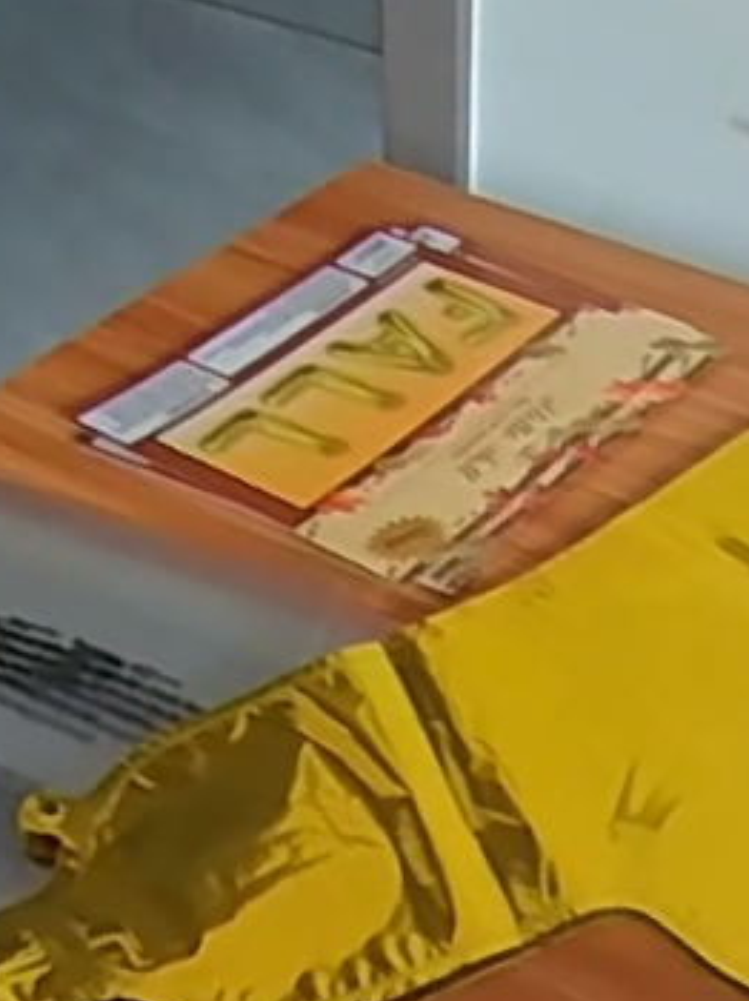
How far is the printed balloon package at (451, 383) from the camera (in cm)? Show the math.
Opposite edges: (79, 420), (715, 345)
Actual size: about 25.4 cm
Apparent size = sqrt((715 - 79)^2 + (420 - 345)^2) = 640 px
Focal length: about 1610 px
Distance from the camera = focal length * actual size / apparent size = 1610 * 25.4 / 640 = 63.9 cm
